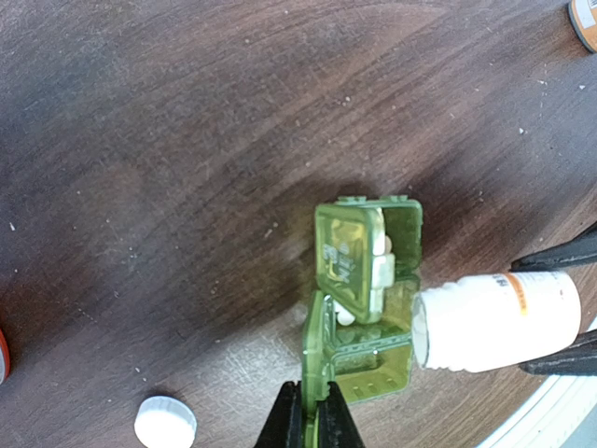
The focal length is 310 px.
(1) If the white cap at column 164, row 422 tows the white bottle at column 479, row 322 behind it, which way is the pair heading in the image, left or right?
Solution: left
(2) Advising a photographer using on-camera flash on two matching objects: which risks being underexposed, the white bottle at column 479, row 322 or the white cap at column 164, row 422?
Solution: the white cap
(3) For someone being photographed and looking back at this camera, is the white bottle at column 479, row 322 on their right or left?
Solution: left
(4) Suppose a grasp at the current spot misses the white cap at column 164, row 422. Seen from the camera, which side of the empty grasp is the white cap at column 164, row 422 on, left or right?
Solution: left
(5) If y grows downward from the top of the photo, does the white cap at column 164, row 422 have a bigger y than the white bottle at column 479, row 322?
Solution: yes
